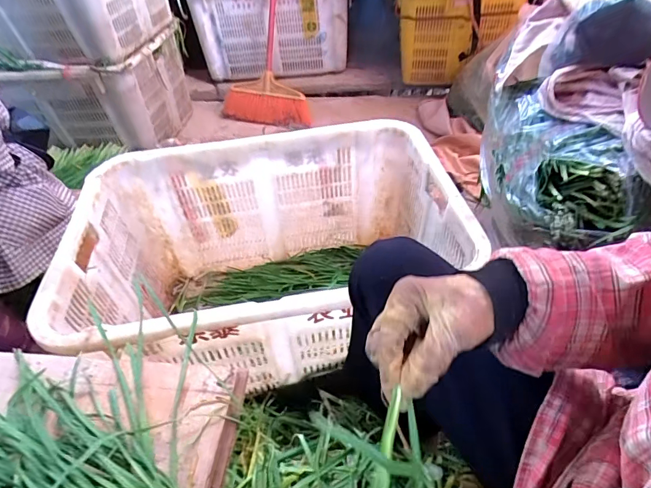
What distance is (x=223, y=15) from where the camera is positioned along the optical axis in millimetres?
1615

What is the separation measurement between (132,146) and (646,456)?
1537 mm

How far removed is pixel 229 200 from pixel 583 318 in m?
0.778

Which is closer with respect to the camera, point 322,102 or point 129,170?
point 129,170

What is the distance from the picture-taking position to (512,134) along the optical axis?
70.8 centimetres

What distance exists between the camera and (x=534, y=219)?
2.115 feet

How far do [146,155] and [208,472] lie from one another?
66.6 cm

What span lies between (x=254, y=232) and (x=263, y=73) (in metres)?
0.866

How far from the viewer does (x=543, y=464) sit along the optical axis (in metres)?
0.379

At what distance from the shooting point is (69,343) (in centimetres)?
54.1

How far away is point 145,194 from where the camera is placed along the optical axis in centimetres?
90.8

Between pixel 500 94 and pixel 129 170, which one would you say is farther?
pixel 129 170

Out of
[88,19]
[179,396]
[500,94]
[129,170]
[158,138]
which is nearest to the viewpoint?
[179,396]

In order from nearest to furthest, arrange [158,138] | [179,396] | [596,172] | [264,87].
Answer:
[179,396] → [596,172] → [158,138] → [264,87]

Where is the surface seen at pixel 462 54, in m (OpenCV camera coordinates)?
(0.501, -0.690, 1.523)

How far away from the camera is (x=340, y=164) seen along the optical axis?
94.4cm

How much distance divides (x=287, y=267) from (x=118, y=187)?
1.383ft

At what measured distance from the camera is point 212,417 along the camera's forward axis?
42.0cm

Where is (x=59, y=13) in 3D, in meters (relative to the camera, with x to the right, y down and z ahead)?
(-0.727, -0.633, 1.144)

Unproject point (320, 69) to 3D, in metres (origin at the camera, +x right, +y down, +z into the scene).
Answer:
(-0.021, -0.714, 1.704)

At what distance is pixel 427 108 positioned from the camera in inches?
60.17

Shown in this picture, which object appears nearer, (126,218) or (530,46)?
(530,46)

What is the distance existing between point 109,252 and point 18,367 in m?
0.356
